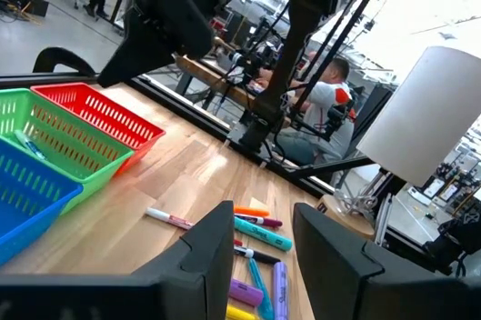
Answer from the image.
Q1. Want the blue basket at column 10, row 195 farther from the image centre? Push it from which side, left or right?
A1. right

Q2. I want a half-size crop that includes the part of the blue basket at column 10, row 195. Which half do I discard, left or right?
A2. right

Q3. A graduated filter darkens the photo progressively toward its bottom edge. Which of the blue marker at column 265, row 308 or the teal marker at column 246, row 227 gets darkened more?
A3. the blue marker

